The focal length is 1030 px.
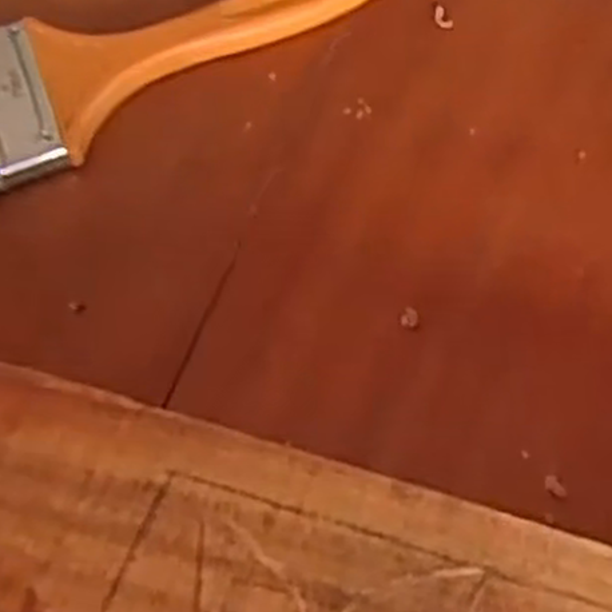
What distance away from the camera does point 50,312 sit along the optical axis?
31.8cm

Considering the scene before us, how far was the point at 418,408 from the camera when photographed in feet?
0.961

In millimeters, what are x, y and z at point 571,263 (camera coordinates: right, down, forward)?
(79, -13, 305)

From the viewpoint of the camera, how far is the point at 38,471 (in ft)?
0.818

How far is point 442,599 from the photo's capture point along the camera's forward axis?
22.4 centimetres

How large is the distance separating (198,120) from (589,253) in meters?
0.136

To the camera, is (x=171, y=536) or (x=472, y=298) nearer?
(x=171, y=536)

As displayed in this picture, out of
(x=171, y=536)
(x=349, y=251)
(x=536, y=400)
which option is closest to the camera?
(x=171, y=536)

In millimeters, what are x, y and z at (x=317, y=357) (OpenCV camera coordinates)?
(4, 14, 303)

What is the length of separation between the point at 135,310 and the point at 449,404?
98 mm

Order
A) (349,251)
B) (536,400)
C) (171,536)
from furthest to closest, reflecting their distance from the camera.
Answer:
1. (349,251)
2. (536,400)
3. (171,536)

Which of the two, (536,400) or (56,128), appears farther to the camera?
(56,128)

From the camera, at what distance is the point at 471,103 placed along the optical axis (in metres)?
0.342

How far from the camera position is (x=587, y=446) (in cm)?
28.1

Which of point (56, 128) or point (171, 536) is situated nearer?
point (171, 536)

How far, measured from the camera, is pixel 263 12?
0.360 meters

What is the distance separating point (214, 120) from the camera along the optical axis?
1.141 feet

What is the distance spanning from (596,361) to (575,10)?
142 mm

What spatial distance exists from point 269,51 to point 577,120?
0.111m

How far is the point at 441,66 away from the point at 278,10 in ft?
0.204

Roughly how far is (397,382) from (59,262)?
112 mm

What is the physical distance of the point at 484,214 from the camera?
1.047 feet

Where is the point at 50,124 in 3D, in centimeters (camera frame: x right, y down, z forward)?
(-8.5, -6.0, 34.3)
